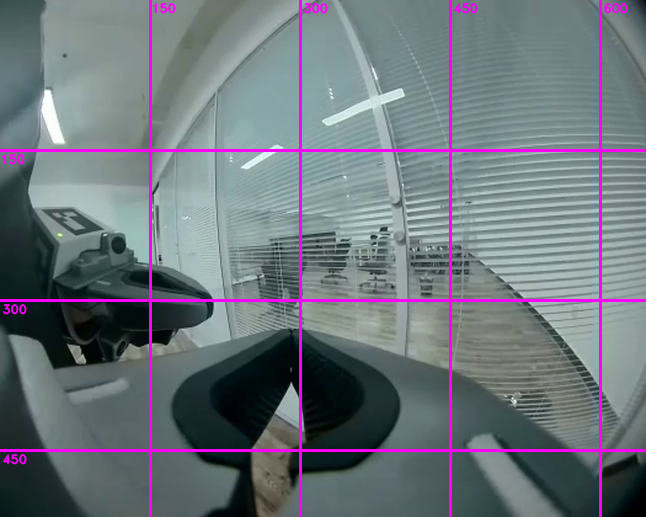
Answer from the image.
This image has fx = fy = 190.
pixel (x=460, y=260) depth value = 34.2 cm
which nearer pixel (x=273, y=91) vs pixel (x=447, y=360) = pixel (x=447, y=360)
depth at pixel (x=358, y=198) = 44.3 cm
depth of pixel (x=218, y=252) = 83.0 cm
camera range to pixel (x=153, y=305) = 10.4 cm
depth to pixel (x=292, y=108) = 51.6 cm
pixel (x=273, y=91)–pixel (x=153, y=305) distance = 82.3 cm
